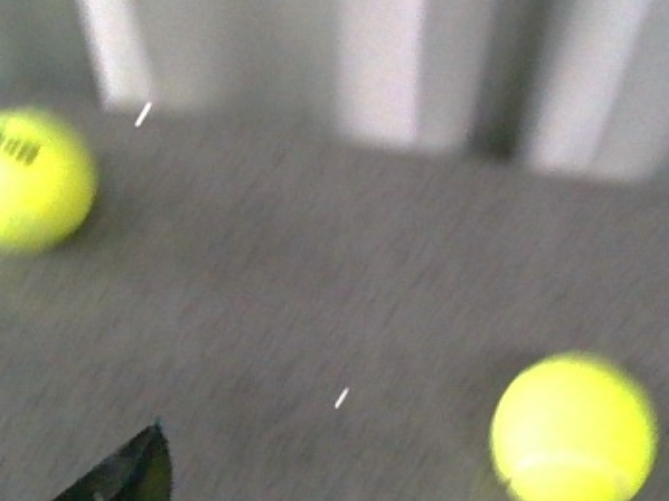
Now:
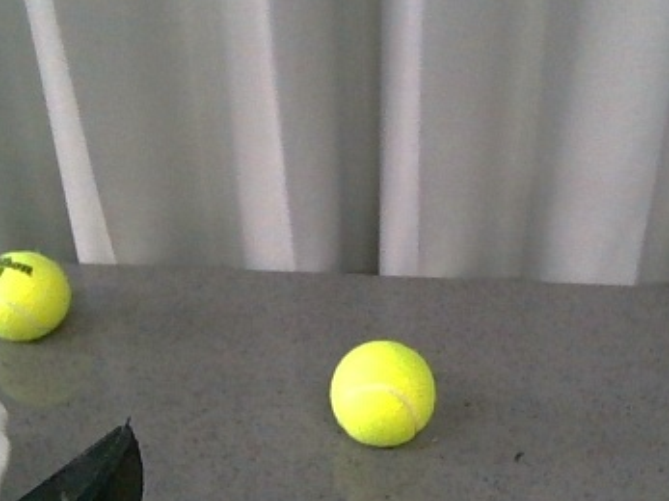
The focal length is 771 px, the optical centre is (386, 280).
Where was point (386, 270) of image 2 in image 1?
[537, 154]
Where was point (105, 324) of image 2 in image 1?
[146, 221]
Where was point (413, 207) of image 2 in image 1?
[607, 84]
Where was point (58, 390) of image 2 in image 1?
[84, 342]
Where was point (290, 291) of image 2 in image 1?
[405, 183]
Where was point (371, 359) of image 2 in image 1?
[571, 402]
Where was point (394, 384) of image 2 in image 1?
[608, 456]
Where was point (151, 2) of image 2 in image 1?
out of view
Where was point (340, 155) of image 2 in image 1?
out of view
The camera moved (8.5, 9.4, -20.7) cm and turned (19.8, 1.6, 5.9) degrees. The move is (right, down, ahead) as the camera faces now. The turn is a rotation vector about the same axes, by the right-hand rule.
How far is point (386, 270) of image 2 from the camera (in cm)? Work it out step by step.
In image 1: (537, 154)
Lens distortion: small
Without the rotation = (537, 154) rotated by (-19.8, -1.6, -5.9) degrees = (515, 409)
Shift in y = 409 - 270 = 139 px
Pixels from centre = 409 - 280 = 129 px
Depth = (focal length * move down - pixels from centre * move ahead) / shift = (771 * 9.4 - 129 * (-20.7)) / 139 = (7247.4 - (-2670.3)) / 139 = 9917.7 / 139 = 71.4 cm
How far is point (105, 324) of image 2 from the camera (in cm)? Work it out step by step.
In image 1: (146, 221)
Lens distortion: small
Without the rotation = (146, 221) rotated by (-19.8, -1.6, -5.9) degrees = (121, 521)
Shift in y = 521 - 324 = 197 px
Pixels from centre = 521 - 280 = 241 px
Depth = (focal length * move down - pixels from centre * move ahead) / shift = (771 * 9.4 - 241 * (-20.7)) / 197 = (7247.4 - (-4988.7)) / 197 = 12236.1 / 197 = 62.1 cm
